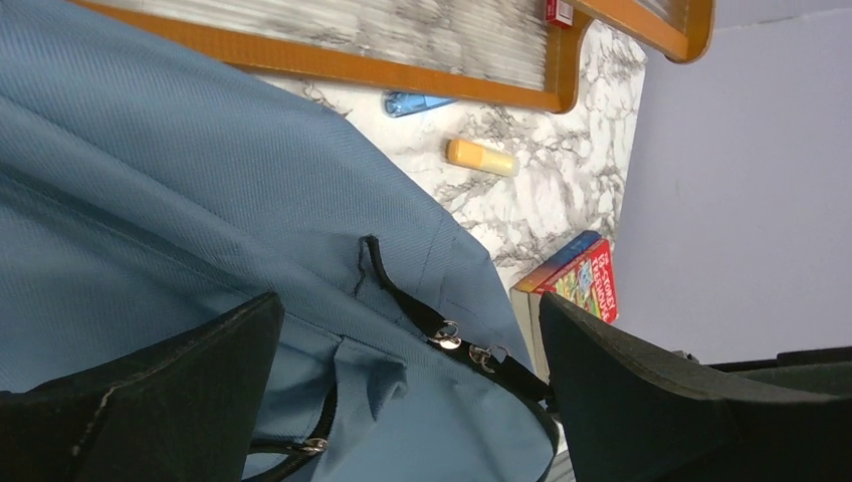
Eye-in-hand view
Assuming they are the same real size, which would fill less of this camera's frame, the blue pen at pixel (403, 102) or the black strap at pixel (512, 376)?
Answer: the blue pen
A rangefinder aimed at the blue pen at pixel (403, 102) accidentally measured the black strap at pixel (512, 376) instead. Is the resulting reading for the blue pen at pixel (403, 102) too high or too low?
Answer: too low
